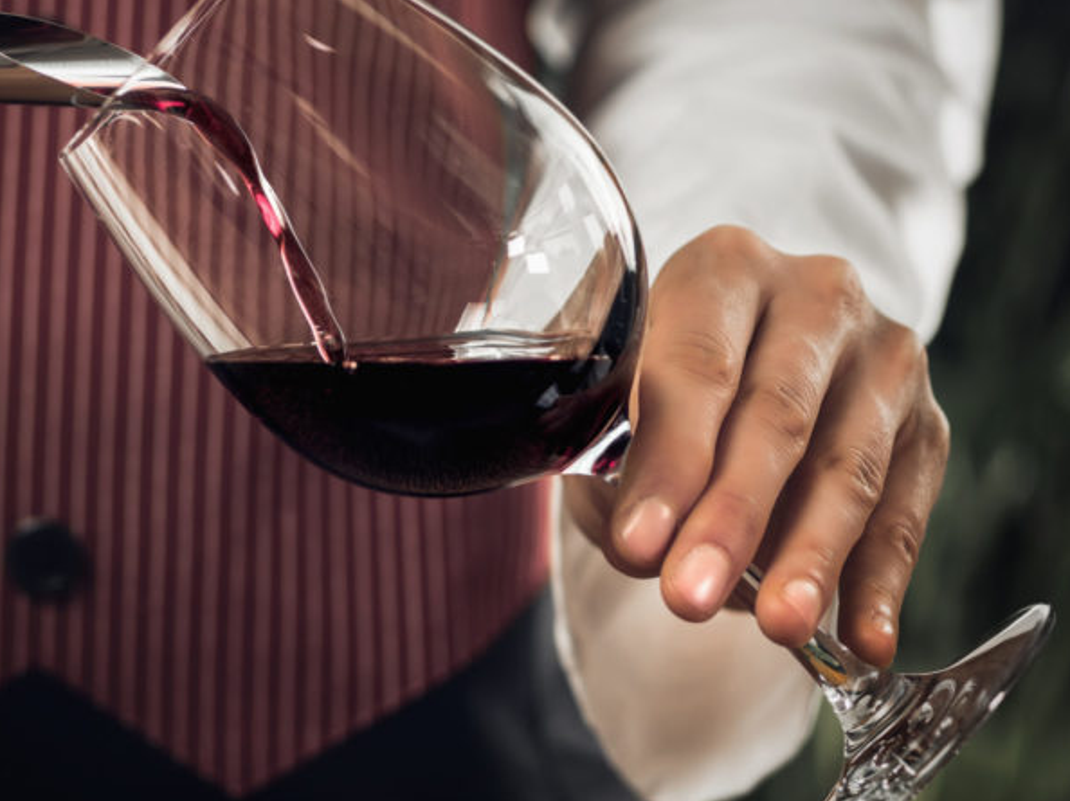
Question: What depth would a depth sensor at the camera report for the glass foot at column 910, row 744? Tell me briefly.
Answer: 0.49 m, roughly.

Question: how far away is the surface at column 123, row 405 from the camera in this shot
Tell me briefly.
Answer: Its depth is about 0.69 m.

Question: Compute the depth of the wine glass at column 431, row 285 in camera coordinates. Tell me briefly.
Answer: It's roughly 0.48 m from the lens.

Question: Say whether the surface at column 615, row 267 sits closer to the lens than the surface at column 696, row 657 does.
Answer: yes

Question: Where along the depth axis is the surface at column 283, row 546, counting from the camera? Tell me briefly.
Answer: 0.70 m.

